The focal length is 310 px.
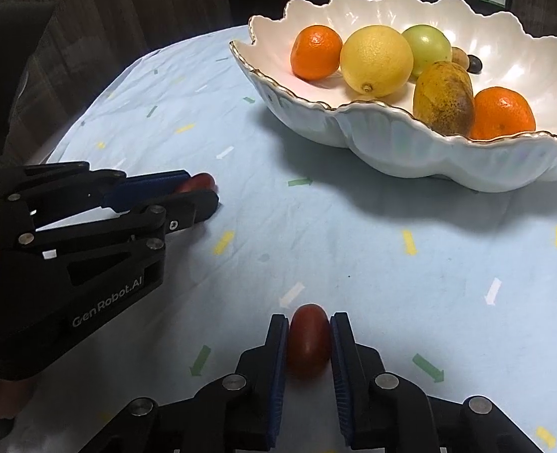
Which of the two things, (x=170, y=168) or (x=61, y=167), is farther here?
(x=170, y=168)

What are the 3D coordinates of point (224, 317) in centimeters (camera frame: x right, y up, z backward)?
(-2.5, -4.1, -13.5)

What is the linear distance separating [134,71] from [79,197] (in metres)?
0.310

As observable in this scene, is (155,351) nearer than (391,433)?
No

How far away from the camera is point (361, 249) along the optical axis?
0.473 feet

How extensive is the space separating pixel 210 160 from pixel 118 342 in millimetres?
131

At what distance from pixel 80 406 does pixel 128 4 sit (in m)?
0.646

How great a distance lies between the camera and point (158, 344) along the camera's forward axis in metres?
0.130

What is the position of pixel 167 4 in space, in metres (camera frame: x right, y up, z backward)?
(-0.250, 0.476, -0.506)

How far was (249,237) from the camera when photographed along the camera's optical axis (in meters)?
0.160

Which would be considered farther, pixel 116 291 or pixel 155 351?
pixel 155 351

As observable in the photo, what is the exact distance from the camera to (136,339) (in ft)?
0.437

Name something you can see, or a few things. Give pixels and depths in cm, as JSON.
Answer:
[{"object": "brighter red oval tomato", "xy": [310, 341], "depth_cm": 10.7}]

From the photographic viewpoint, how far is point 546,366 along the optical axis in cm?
8.7

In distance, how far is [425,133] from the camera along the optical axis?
0.319ft

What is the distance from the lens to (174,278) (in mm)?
152

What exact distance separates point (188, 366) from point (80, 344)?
0.070 metres

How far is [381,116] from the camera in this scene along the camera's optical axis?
99 mm
